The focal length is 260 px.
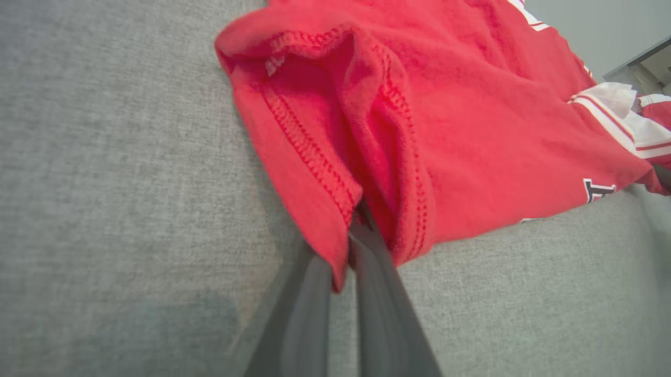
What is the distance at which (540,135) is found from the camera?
0.17 meters

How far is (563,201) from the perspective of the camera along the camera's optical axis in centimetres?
16.0

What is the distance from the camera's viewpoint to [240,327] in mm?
76

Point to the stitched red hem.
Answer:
(335,209)

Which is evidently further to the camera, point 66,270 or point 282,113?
point 282,113

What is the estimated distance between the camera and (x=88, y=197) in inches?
2.73

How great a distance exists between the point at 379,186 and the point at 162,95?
0.273ft

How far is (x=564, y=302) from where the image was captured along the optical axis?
139 mm

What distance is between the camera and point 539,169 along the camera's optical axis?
156mm

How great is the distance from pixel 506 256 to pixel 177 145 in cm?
15.4

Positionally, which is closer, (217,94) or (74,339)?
(74,339)

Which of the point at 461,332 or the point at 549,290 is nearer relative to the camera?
the point at 461,332

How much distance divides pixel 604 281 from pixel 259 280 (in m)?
0.22

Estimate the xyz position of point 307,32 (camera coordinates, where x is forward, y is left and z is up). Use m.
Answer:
(0.090, 0.010, 0.054)

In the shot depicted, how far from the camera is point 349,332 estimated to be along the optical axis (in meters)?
0.09

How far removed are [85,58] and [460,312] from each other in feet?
0.55

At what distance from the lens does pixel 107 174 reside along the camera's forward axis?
73 mm

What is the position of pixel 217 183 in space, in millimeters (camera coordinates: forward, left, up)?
(84, 39, 0)
